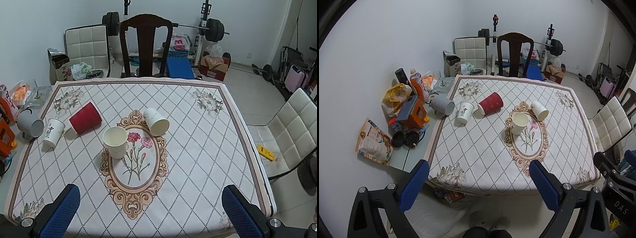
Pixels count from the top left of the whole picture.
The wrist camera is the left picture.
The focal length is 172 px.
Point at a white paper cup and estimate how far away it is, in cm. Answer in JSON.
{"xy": [116, 141], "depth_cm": 49.5}
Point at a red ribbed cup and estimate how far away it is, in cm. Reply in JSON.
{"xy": [85, 117], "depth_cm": 57.8}
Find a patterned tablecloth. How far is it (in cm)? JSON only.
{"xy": [179, 184], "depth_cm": 50.9}
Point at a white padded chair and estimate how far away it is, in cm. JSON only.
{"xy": [296, 128], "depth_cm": 82.6}
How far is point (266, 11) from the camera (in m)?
1.694
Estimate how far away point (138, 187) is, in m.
0.497
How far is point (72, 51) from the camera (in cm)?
135.0
